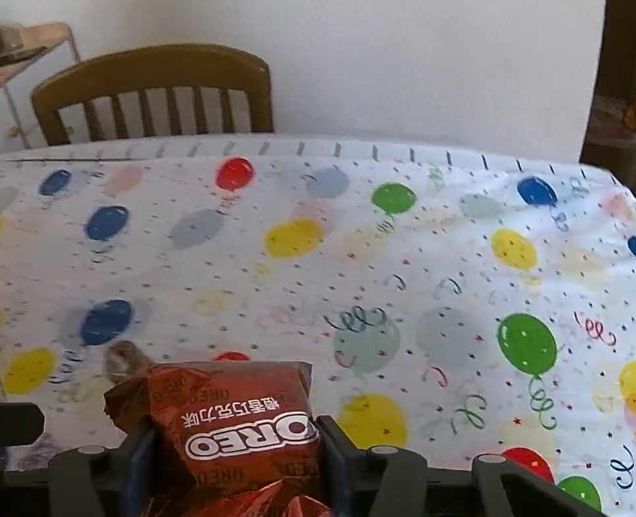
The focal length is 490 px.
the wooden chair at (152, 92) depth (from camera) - 0.810 metres
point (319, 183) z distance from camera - 0.446 metres
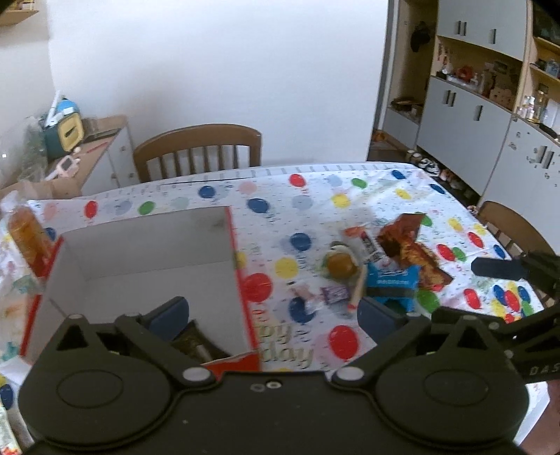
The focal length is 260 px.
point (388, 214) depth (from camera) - 0.517 metres
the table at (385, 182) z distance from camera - 0.609 metres
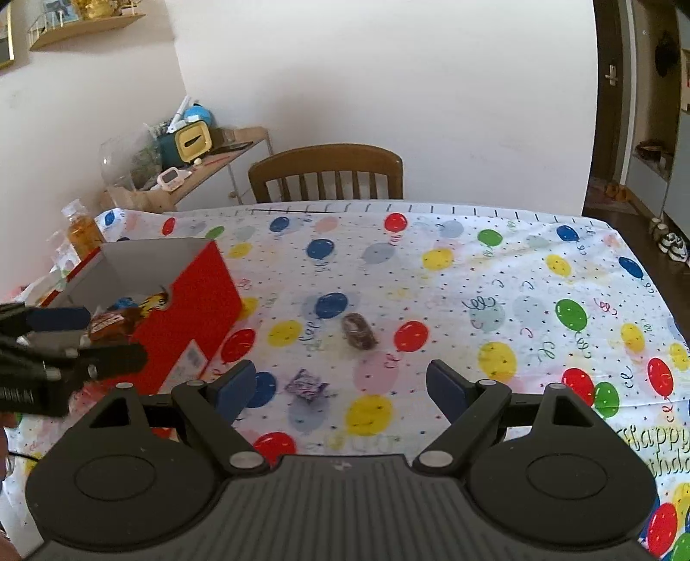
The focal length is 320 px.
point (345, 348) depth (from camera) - 0.332 metres
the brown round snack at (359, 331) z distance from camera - 0.311 metres
